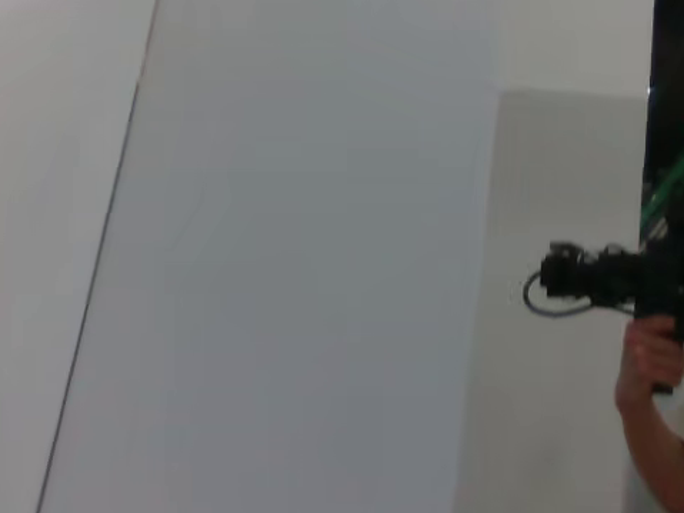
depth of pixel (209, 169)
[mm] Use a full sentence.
Along the camera's viewing axis, pixel (209, 169) is 897 mm out.
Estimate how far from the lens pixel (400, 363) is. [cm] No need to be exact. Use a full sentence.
Measured from the camera, pixel (400, 363) is 84 cm away.
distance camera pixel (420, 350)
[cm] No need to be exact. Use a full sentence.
The estimated depth of pixel (420, 350) from the camera is 84 cm.
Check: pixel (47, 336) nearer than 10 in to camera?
no
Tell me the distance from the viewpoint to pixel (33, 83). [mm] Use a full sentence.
The range from the camera to pixel (33, 83) is 735 mm.
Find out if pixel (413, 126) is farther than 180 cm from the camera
no
